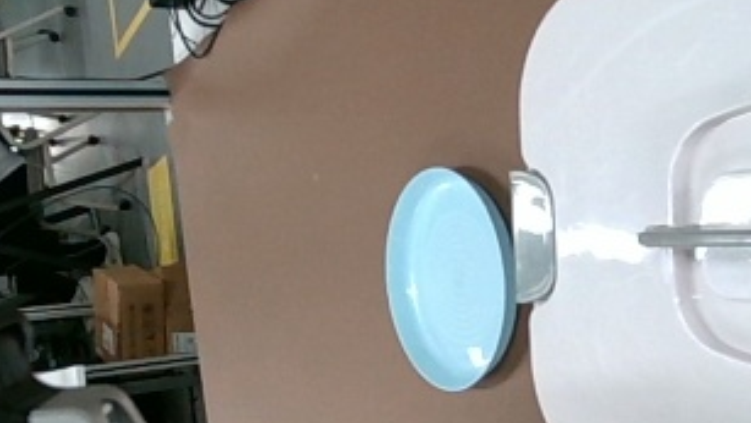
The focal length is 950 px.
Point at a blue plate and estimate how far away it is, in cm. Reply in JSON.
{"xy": [448, 243], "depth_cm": 76.8}
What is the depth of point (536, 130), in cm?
44.8
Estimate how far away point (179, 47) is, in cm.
136.7
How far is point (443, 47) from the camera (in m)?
0.783
